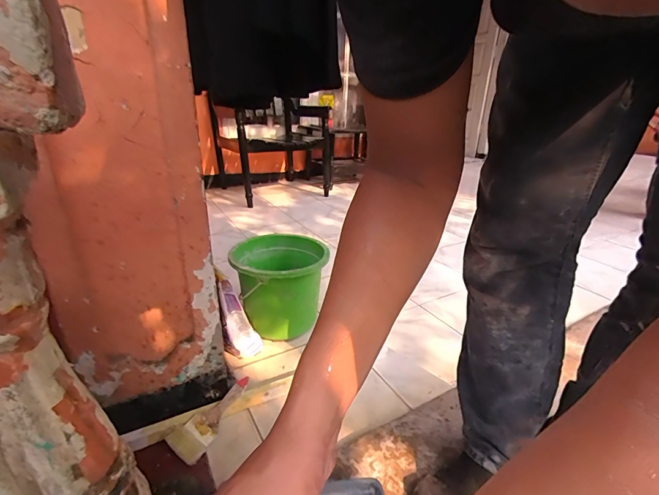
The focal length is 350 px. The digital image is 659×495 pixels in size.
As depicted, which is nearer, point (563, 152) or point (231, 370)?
point (563, 152)

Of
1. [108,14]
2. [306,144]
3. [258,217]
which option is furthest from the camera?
[306,144]

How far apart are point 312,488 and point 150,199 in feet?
1.58

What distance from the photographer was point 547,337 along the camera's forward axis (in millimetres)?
477

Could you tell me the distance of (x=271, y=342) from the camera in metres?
0.94

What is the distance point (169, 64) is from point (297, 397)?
1.619 ft

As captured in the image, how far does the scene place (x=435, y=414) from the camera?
28.08 inches

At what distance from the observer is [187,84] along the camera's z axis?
20.45 inches

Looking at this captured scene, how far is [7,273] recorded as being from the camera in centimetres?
23.0

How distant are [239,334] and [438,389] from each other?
19.12 inches

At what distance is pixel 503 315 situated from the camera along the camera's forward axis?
482 mm

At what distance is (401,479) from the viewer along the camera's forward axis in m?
0.59

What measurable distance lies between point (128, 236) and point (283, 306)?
427 mm

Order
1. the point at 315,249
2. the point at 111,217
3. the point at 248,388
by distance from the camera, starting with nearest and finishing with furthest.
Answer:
1. the point at 111,217
2. the point at 248,388
3. the point at 315,249

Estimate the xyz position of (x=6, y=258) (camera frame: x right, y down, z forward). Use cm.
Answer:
(-21.0, 0.7, 22.6)

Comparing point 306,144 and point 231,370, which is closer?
point 231,370

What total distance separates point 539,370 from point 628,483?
39.2 cm

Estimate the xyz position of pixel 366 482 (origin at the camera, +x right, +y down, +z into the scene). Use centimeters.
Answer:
(5.7, 36.1, 53.5)

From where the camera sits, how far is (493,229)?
44.7 centimetres

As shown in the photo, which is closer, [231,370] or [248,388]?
[248,388]

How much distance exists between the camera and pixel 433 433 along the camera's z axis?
26.58 inches

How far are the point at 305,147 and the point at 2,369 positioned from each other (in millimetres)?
2294

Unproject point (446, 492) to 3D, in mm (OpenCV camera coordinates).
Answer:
(185, 388, 551)
